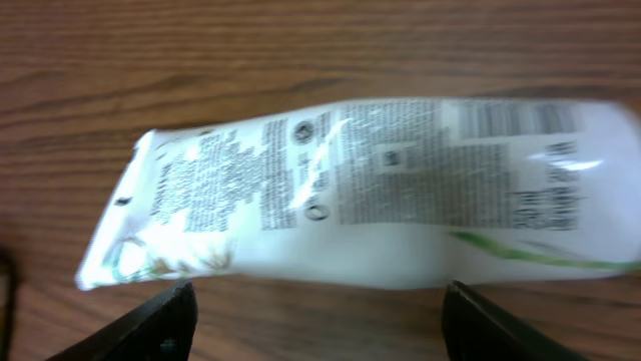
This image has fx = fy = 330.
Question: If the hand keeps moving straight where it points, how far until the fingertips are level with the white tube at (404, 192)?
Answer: Roughly 1.2 in.

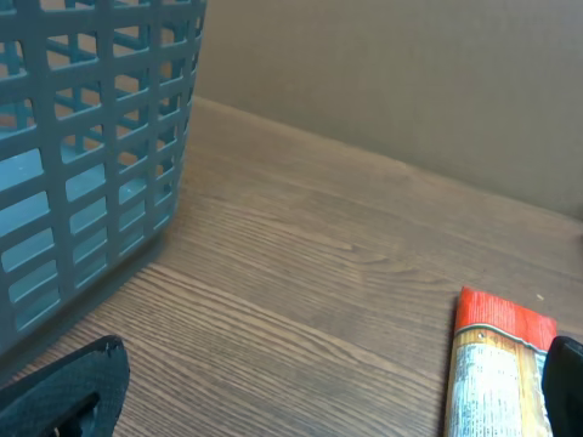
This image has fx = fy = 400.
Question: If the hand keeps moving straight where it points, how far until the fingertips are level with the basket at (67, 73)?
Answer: Roughly 4.4 in.

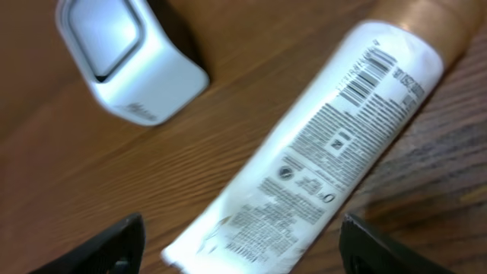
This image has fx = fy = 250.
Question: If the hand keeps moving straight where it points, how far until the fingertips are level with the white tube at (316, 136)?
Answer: Roughly 2.2 in.

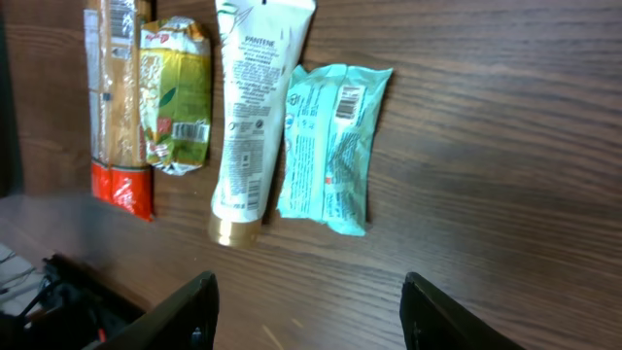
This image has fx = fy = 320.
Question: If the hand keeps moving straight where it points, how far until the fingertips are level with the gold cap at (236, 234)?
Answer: Roughly 6.1 in.

